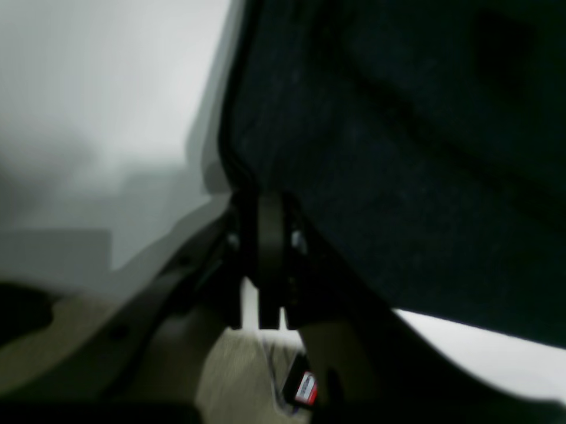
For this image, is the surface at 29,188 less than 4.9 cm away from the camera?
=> No
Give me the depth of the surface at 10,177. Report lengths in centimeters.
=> 11.2 cm
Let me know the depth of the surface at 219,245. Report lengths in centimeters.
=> 8.9 cm
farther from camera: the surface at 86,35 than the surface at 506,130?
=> No
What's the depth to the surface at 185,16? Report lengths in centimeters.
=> 11.4 cm
